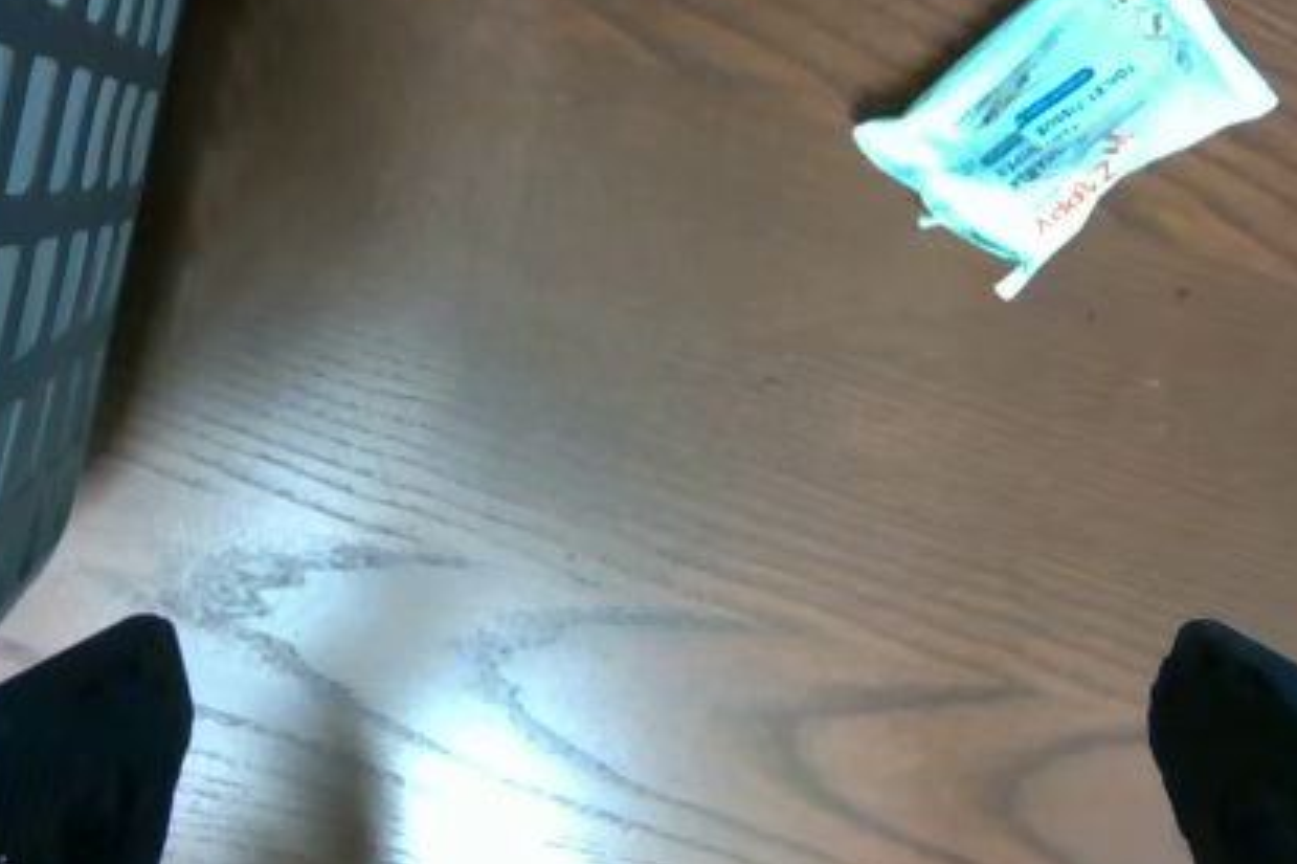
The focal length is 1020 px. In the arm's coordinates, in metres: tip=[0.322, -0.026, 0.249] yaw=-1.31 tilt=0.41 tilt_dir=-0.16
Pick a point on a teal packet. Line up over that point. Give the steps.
Teal packet: pixel (1107, 80)
Spot straight below the gripper: (525, 350)
Offset right in the image ≈ 0.192 m
Offset up in the image ≈ 0.094 m
Image right, in the arm's axes = (cos(yaw), sin(yaw)) = (cos(-1.31), sin(-1.31)) = (0.258, -0.966)
Image up, in the arm's axes = (-sin(yaw), cos(yaw)) = (0.966, 0.258)
Move = offset right × image right + offset up × image up = 0.192 × (0.258, -0.966) + 0.094 × (0.966, 0.258) = (0.140, -0.161) m
New position = tip + move = (0.322, -0.026) + (0.140, -0.161) = (0.462, -0.187) m
Distance to move = √(0.140² + (-0.161)²) = 0.213 m
Lined up to begin with (within 0.02 m)? 0.213 ≥ 0.02, so no
